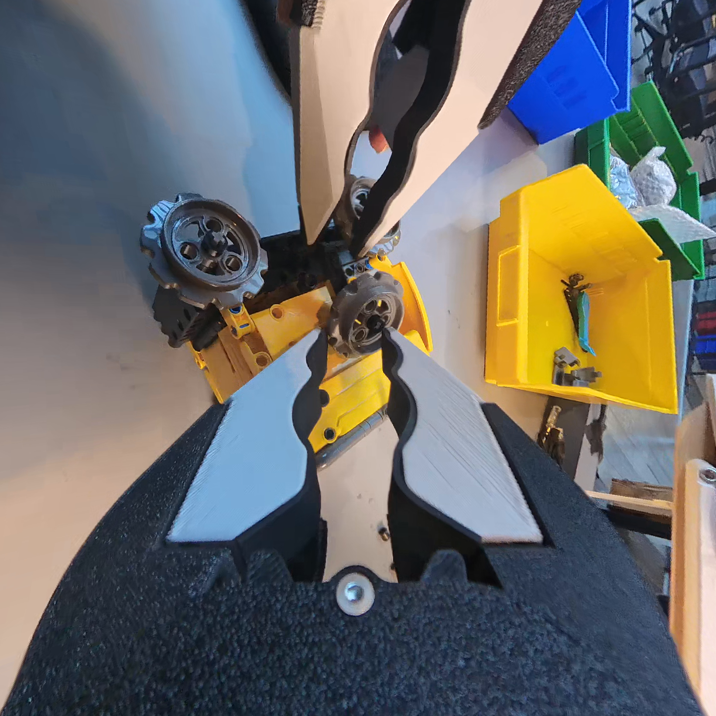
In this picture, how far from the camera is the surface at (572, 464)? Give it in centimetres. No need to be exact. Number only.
49

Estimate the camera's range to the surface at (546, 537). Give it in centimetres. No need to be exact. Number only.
6

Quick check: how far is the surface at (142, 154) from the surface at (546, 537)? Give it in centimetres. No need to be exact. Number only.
26

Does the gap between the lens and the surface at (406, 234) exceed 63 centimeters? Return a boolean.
false

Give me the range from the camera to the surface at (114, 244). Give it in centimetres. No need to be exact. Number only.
19

